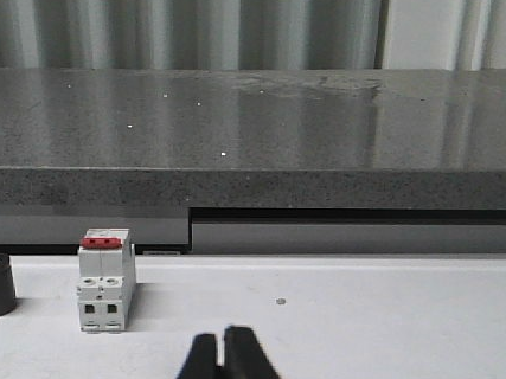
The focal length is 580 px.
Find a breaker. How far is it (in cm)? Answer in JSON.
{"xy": [107, 250], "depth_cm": 45.8}
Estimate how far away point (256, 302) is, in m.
0.51
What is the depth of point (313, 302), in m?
0.51
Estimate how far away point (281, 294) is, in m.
0.53
